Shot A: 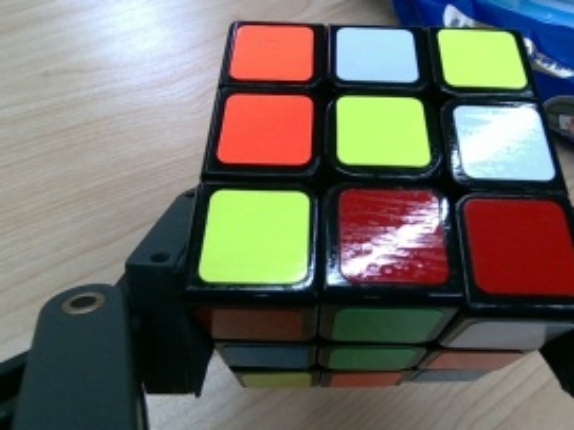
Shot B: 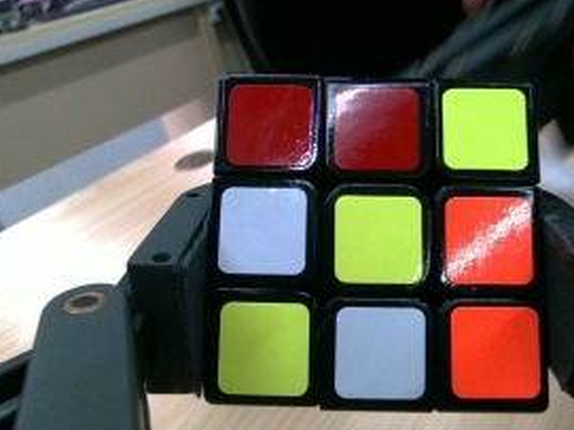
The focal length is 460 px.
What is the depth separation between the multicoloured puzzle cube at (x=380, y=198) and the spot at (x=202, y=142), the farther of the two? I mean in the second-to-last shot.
About 12.0 centimetres.
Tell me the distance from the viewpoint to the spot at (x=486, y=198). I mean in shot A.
That's 7.2 centimetres.
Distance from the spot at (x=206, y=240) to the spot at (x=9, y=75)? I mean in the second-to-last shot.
I get 19.1 centimetres.
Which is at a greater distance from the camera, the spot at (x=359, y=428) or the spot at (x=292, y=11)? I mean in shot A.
The more distant is the spot at (x=292, y=11).
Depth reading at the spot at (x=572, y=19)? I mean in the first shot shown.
18.2 centimetres, roughly.
